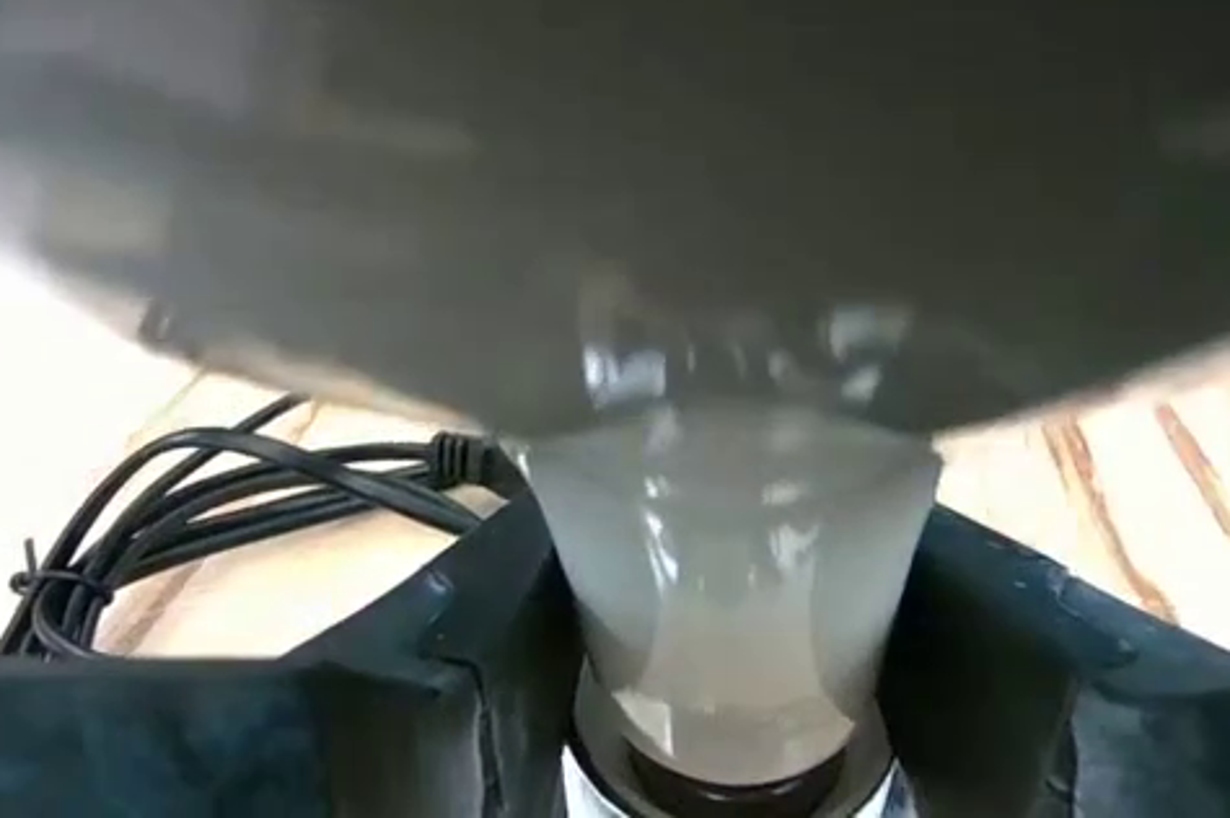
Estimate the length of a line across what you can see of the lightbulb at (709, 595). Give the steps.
True size ≈ 3.0 cm
Edge pixels: (582, 633), (918, 535)
Size in pixels = √((918 - 582)² + (633 - 535)²) = 350 px
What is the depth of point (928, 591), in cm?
7.8
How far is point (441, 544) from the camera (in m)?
0.229
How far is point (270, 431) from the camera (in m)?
0.273
